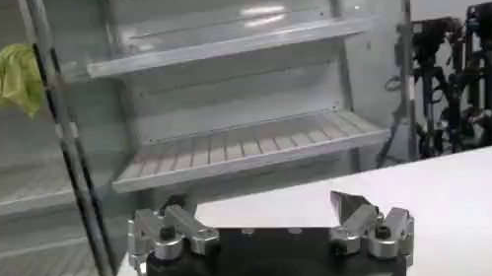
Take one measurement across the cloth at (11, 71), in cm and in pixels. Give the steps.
Real size: about 17.7 cm
Opposite edges: (5, 47), (21, 110)
Size in the image = sqrt((21 - 5)^2 + (110 - 47)^2) = 65 px
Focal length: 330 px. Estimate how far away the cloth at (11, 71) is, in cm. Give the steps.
Depth = focal length * real size / size in the image = 330 * 17.7 / 65 = 89.9 cm
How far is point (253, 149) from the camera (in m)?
1.103
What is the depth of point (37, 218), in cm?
128.8
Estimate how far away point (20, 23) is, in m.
1.161
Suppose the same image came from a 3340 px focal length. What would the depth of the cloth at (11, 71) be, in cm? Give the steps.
Depth = focal length * real size / size in the image = 3340 * 17.7 / 65 = 909.5 cm
